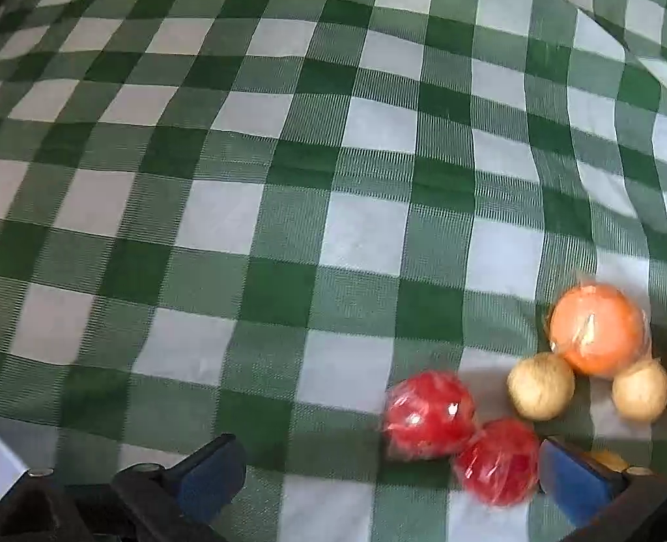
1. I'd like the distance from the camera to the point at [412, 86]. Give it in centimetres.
23.1 cm
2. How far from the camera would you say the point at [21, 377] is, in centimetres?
15.7 cm
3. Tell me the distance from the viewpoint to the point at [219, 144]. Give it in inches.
8.2 in
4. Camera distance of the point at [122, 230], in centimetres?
18.8 cm
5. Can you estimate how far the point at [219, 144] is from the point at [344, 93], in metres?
0.065 m
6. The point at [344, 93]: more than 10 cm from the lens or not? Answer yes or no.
yes
